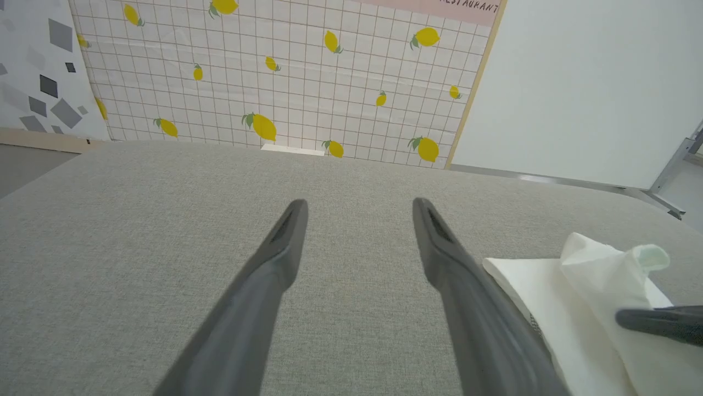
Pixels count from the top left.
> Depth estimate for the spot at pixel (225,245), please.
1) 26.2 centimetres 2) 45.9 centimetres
1) 26.2 centimetres
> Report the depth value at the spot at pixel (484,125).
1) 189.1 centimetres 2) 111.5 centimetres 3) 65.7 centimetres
2) 111.5 centimetres
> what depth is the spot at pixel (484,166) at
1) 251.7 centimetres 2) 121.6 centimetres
2) 121.6 centimetres
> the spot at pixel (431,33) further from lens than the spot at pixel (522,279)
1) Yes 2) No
1) Yes
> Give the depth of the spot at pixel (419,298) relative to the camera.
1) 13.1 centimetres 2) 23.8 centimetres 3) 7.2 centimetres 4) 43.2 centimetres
2) 23.8 centimetres
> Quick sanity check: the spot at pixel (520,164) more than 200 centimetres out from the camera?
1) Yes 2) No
2) No
